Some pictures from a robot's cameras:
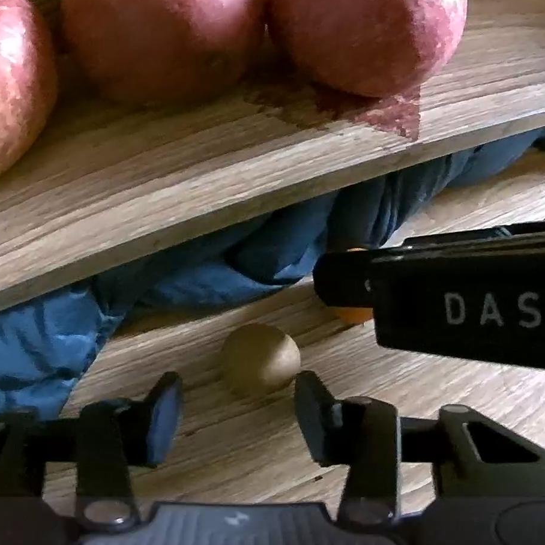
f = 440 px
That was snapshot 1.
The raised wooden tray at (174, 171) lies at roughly 13.7 cm from the camera.
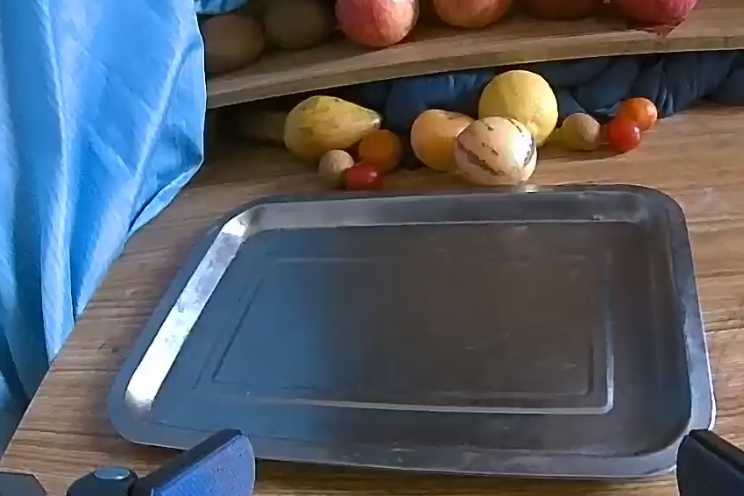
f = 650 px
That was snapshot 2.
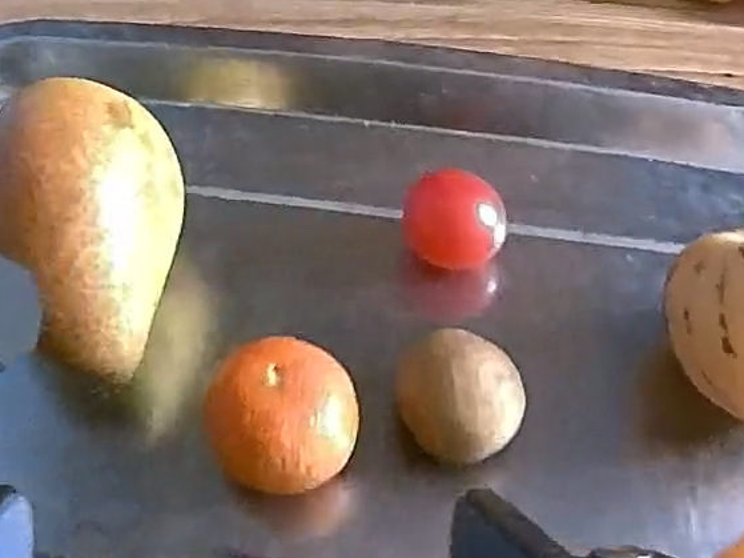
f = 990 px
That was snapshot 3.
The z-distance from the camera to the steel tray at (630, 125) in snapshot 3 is 26.8 cm.
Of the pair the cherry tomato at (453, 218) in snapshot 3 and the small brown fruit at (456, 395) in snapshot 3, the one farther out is the cherry tomato.
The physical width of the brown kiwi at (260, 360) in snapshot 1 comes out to 3.2 cm.
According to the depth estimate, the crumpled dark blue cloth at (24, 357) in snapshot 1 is 14.7 cm from the camera.
